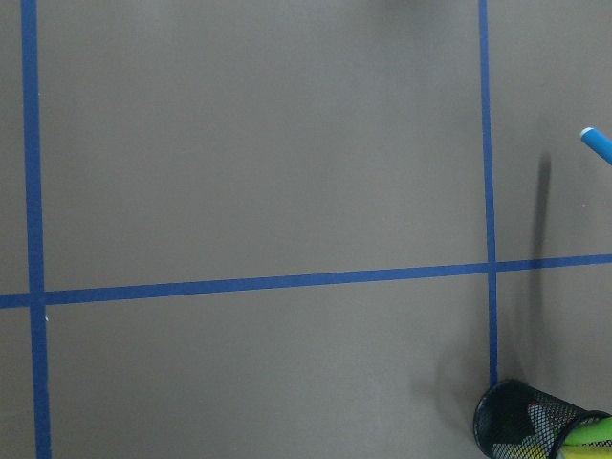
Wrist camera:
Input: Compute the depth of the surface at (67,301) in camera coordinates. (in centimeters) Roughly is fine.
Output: about 33 centimeters
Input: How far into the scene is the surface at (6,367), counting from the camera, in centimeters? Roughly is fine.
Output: about 32 centimeters
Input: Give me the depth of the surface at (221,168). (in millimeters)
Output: about 361 millimeters
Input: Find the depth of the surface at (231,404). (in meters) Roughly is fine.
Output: about 0.37 meters
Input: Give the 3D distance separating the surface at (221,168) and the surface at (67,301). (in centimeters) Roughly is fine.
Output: about 15 centimeters
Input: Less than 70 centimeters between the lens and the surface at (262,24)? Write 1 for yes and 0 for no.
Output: 1
